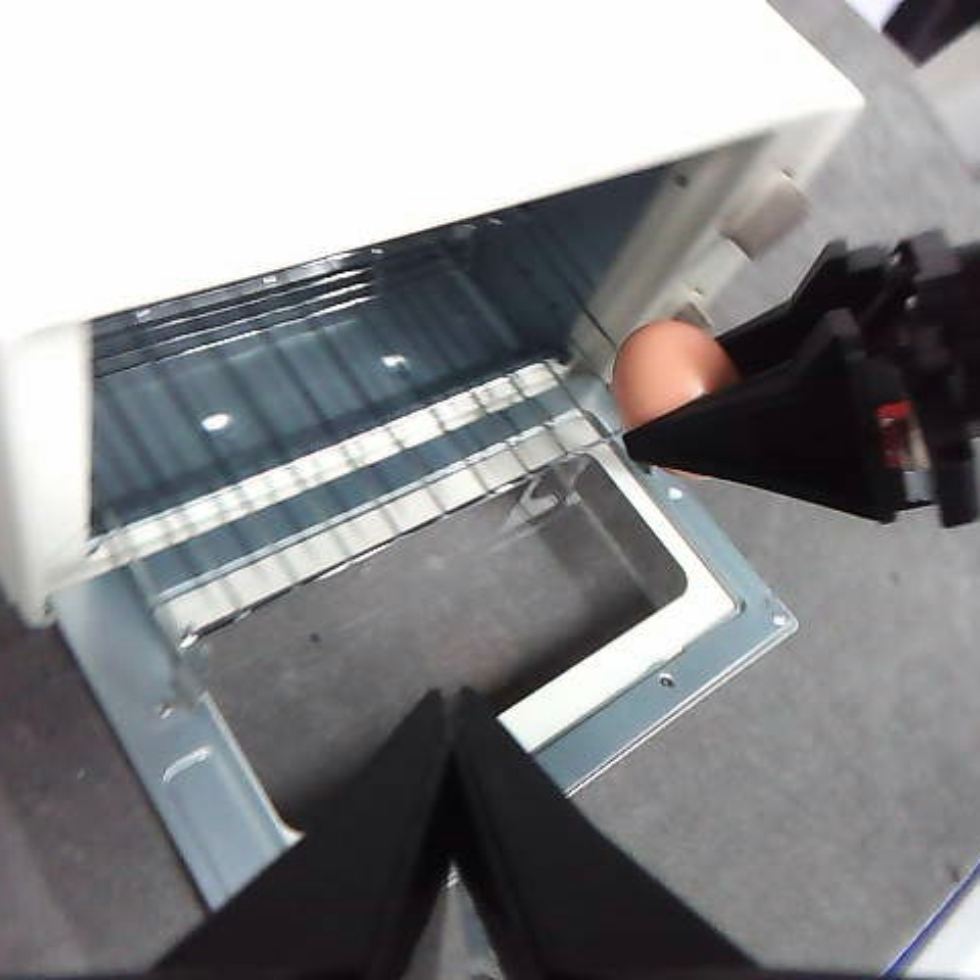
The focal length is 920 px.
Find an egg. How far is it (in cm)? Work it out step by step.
Location: (670, 362)
Edge pixels: (610, 390), (716, 341)
Size in the image = sqrt((716 - 610)**2 + (390 - 341)**2) = 117 px
Real size ~ 4.2 cm
Depth = focal length * real size / size in the image = 920 * 4.2 / 117 = 33.0 cm
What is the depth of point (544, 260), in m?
0.480
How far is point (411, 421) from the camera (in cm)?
43.6
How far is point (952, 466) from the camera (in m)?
0.282
